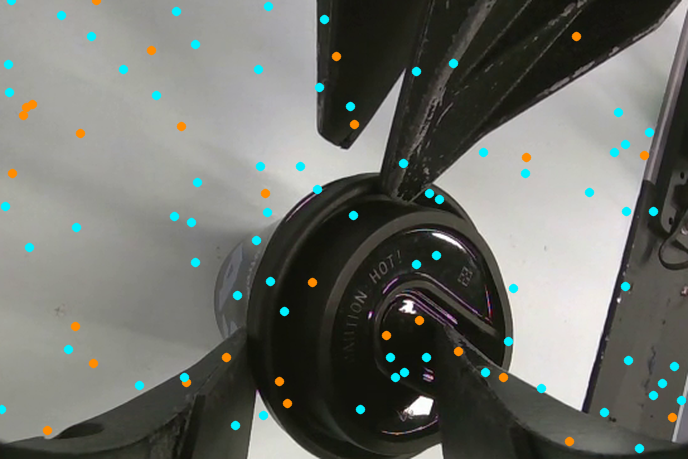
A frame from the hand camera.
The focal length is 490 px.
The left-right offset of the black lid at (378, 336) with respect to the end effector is 0.9 cm to the right.
